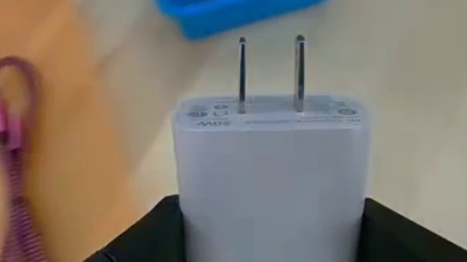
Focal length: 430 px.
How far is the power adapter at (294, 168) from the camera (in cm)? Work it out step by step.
True size: about 3.8 cm
Endpoints: (178, 168), (366, 168)
Apparent size = 366 - 178 = 188 px
Distance = focal length * true size / apparent size = 430 * 3.8 / 188 = 8.7 cm
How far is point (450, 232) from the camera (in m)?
0.233
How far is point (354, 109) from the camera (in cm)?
9.0
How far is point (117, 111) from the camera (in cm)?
23.6
